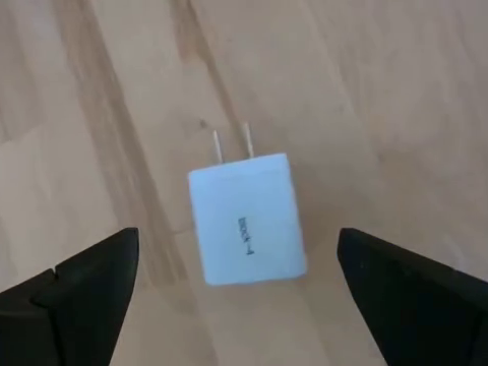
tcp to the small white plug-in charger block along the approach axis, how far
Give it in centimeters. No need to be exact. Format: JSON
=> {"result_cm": 1}
